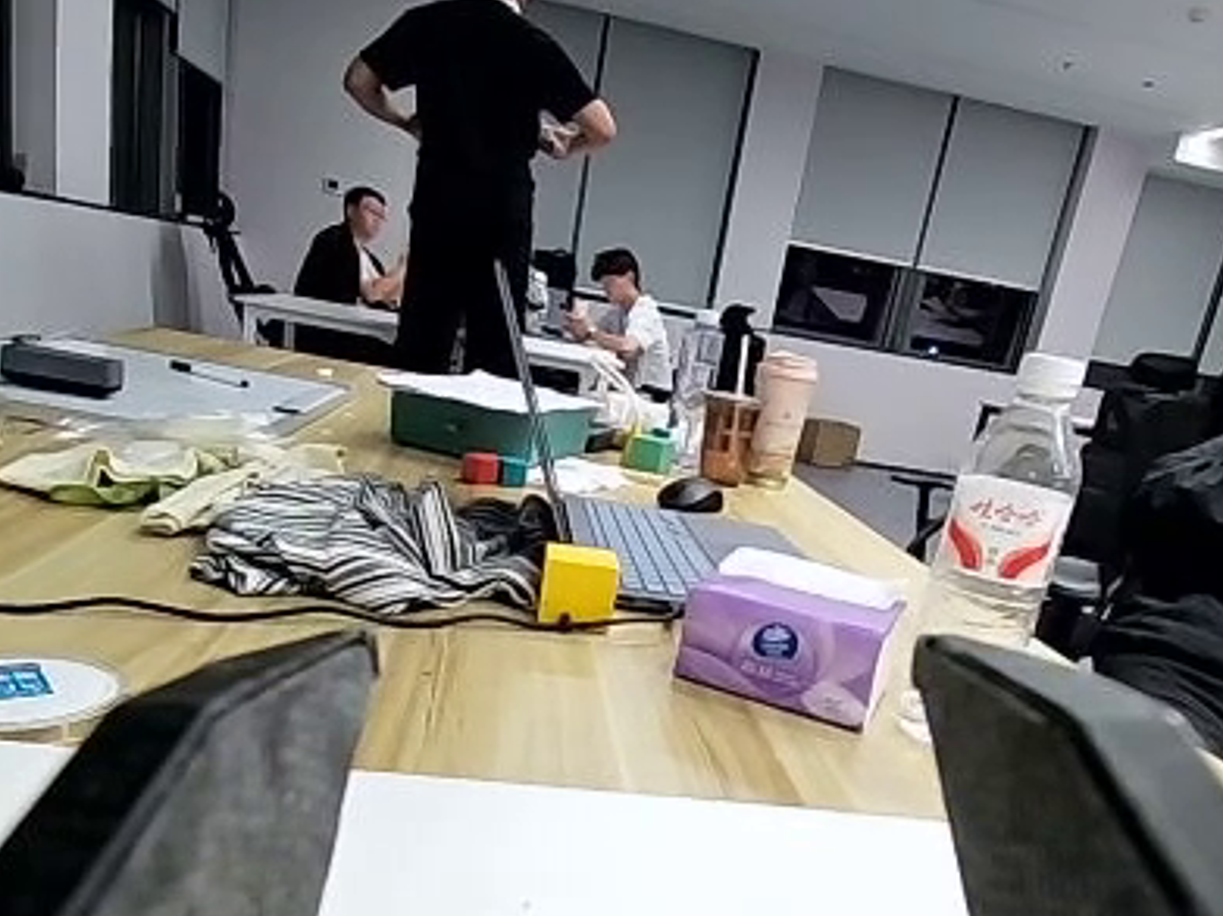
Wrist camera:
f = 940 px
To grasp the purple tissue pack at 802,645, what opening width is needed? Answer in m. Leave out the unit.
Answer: 0.116
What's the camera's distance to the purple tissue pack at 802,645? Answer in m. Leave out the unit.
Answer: 0.558
